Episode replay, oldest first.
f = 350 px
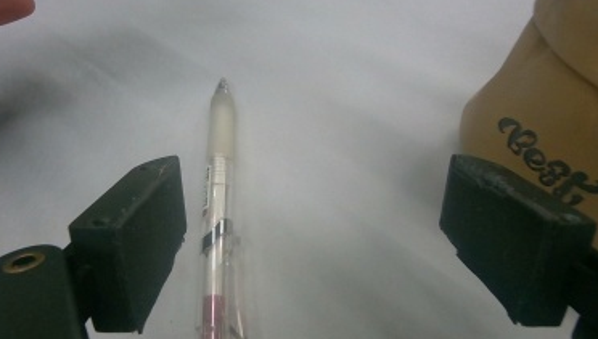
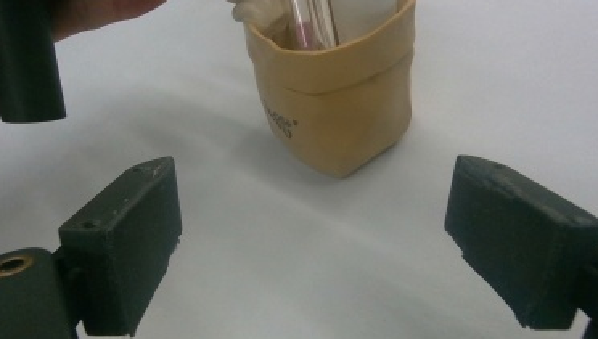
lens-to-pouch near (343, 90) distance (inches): 5.5
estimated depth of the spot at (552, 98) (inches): 7.5
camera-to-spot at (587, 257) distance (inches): 2.7
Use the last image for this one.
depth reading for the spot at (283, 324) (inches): 5.7
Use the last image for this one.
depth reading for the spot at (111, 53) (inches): 12.8
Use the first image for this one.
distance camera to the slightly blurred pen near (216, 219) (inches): 5.1
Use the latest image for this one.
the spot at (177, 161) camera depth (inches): 8.5
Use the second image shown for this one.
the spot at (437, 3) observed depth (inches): 10.5
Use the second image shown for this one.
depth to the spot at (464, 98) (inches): 8.0
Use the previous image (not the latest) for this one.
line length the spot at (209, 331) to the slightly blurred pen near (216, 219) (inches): 1.5
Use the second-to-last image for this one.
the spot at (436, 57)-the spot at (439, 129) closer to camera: spot at (439, 129)
